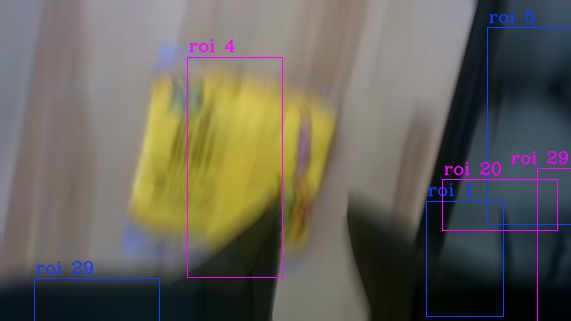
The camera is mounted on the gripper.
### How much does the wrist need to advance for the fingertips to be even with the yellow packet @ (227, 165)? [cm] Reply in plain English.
Roughly 1.8 centimeters ahead of the tips.

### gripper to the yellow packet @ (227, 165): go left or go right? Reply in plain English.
That's left.

